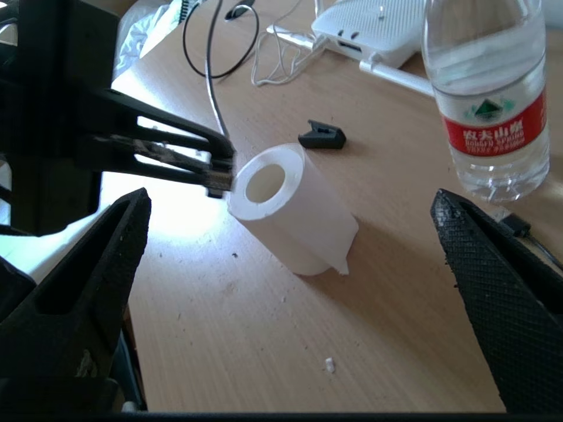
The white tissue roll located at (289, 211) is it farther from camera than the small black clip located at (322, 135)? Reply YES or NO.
NO
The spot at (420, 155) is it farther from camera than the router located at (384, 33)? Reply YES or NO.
NO
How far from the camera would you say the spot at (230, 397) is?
31.2 centimetres
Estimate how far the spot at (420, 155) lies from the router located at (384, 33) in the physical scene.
18.6 centimetres
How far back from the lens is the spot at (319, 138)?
42.2 centimetres
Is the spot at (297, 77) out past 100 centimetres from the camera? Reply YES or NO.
NO
